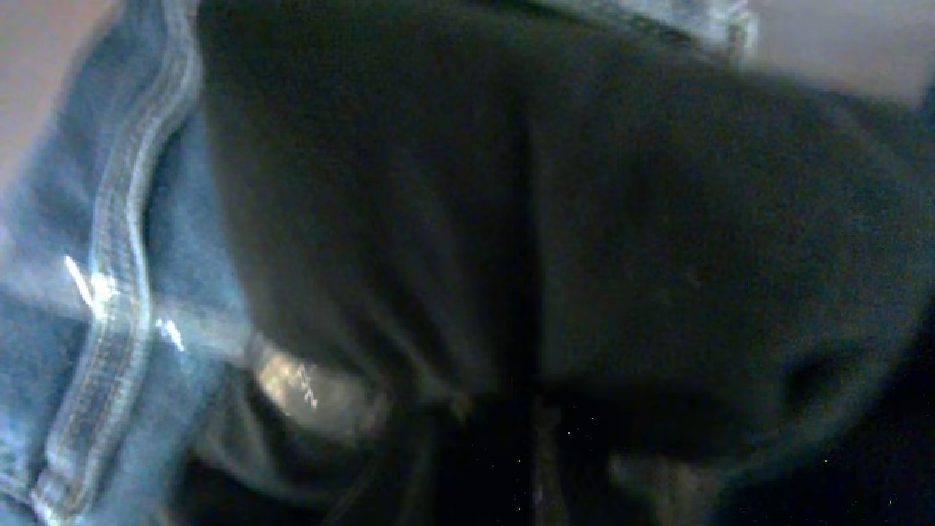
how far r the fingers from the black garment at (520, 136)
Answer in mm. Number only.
59
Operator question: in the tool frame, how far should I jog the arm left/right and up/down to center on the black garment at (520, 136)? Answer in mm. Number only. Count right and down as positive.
[10, -57]
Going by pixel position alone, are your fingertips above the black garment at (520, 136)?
no
